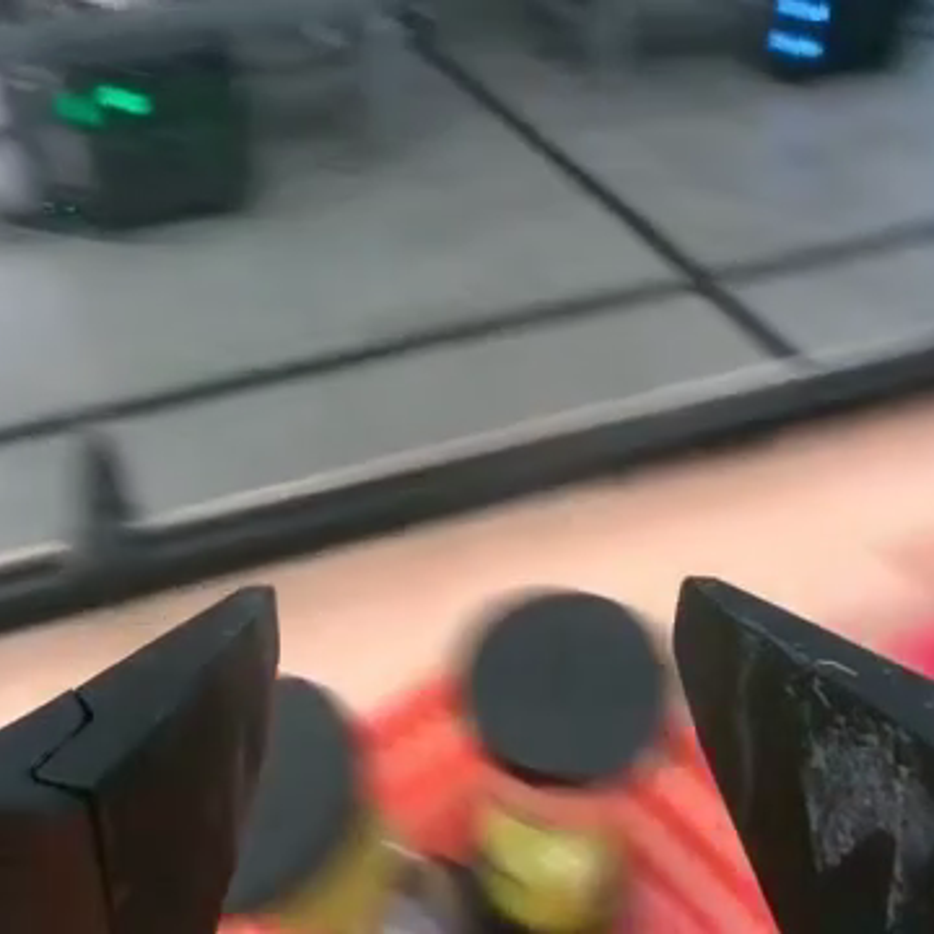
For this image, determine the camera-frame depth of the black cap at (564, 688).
It's roughly 169 mm from the lens.

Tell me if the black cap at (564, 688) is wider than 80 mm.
nope

